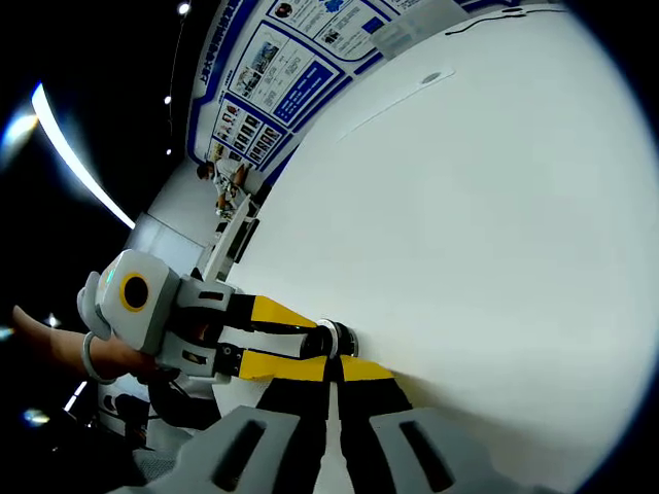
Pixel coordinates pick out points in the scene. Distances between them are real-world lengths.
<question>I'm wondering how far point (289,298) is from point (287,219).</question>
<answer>20.8cm.</answer>
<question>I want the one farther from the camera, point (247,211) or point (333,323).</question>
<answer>Point (247,211).</answer>
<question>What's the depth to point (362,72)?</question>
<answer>151.3cm.</answer>
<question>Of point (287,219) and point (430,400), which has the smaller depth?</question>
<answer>Point (430,400).</answer>
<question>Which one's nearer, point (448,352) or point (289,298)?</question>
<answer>Point (448,352).</answer>
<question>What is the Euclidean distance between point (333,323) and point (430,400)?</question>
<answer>7.6cm.</answer>
